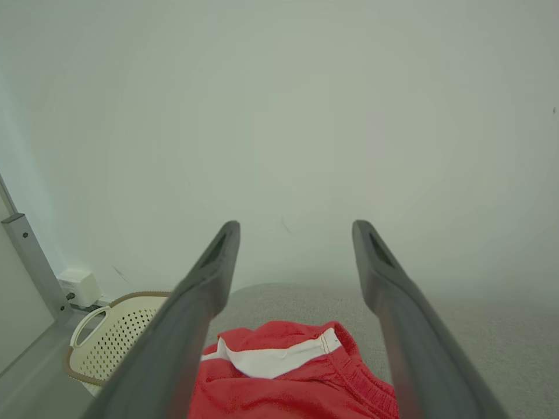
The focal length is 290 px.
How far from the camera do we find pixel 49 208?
617mm

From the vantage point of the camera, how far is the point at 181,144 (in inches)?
18.90

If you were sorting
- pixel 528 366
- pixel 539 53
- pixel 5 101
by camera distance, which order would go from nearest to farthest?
pixel 528 366 < pixel 539 53 < pixel 5 101

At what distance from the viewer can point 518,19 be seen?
12.07 inches

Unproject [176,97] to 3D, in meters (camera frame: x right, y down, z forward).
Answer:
(-0.164, -0.178, 0.450)

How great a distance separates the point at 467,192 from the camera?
1.293ft

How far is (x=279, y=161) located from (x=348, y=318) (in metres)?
0.247

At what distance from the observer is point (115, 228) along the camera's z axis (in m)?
0.590

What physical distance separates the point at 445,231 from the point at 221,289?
0.432 m

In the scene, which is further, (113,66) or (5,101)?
(5,101)

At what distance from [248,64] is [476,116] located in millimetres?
319

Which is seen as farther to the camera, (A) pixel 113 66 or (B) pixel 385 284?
(A) pixel 113 66

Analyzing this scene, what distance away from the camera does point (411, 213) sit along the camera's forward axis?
42.6 cm

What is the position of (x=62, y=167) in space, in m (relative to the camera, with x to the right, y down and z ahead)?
(-0.432, -0.083, 0.564)

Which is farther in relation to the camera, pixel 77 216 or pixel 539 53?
pixel 77 216

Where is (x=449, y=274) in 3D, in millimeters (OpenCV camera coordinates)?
(272, 106, 448)

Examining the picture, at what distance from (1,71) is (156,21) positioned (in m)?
0.358

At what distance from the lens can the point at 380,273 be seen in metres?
0.078

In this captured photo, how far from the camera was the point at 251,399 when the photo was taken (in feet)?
0.712

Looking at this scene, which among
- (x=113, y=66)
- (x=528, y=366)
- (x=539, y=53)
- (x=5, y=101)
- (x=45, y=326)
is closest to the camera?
(x=528, y=366)

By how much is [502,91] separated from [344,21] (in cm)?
22.1

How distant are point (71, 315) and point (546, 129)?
3.348ft

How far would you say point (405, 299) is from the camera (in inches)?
2.76
